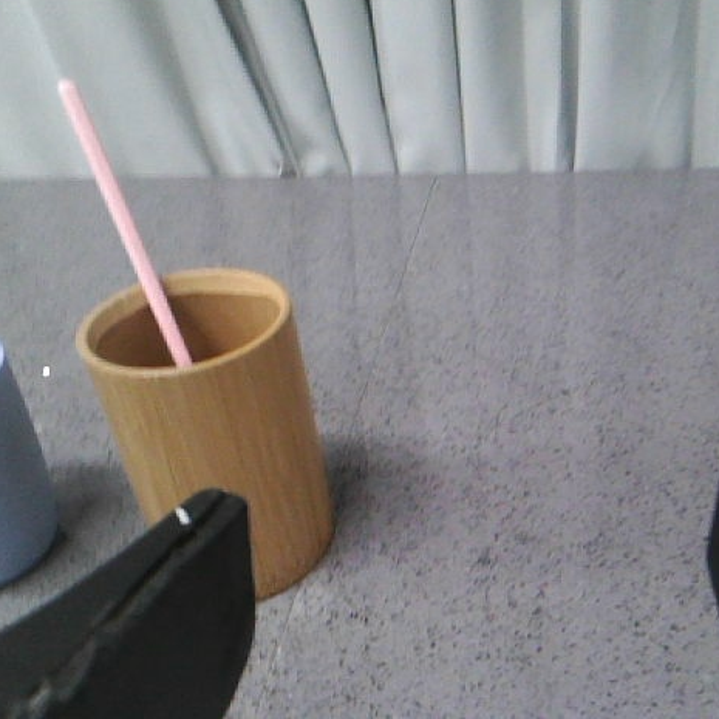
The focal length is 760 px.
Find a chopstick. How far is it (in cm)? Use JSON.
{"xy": [122, 218], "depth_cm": 32.7}
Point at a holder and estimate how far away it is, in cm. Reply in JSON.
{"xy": [209, 421], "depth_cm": 28.7}
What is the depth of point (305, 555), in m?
0.350
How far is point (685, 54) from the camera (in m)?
0.705
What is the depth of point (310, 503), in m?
0.341
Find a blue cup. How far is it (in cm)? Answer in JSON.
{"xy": [0, 463], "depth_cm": 33.2}
